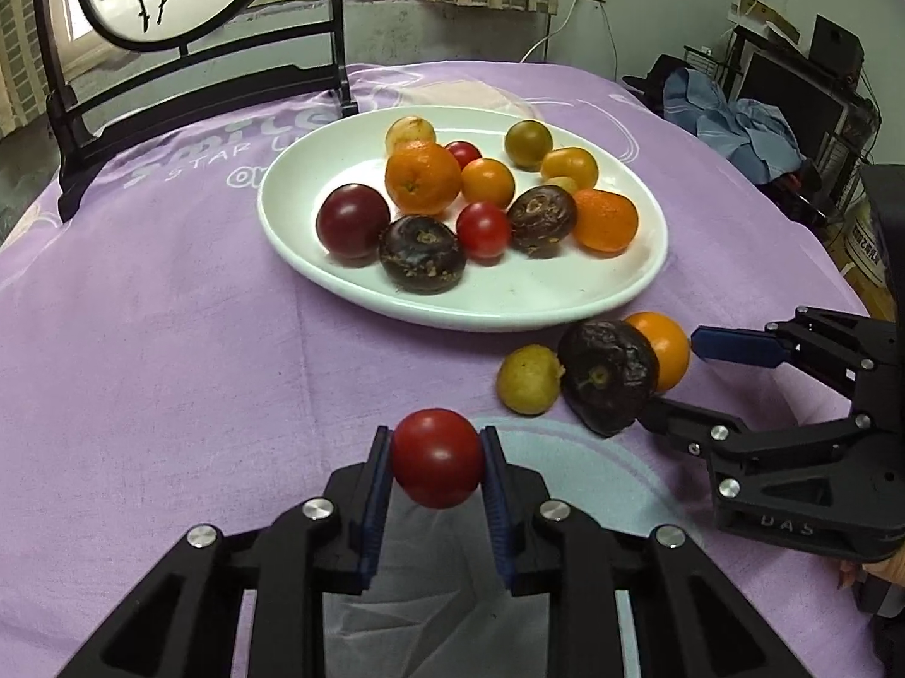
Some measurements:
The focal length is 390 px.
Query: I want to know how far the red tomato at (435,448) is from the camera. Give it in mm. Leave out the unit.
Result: 103
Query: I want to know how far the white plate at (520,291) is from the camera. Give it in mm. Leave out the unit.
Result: 193
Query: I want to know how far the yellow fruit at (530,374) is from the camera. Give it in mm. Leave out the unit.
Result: 146
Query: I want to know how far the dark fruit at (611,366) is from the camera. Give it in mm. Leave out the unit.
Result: 134
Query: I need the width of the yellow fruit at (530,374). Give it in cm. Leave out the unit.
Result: 2.5
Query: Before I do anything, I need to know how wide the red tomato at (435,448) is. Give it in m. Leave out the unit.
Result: 0.026
